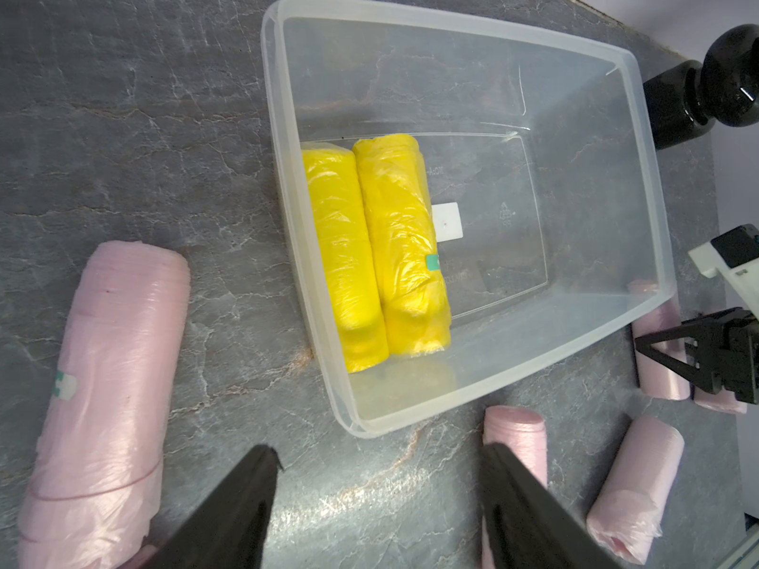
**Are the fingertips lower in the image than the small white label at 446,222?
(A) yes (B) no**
A

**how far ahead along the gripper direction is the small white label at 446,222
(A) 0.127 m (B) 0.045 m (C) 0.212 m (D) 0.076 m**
C

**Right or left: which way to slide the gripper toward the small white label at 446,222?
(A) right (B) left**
A

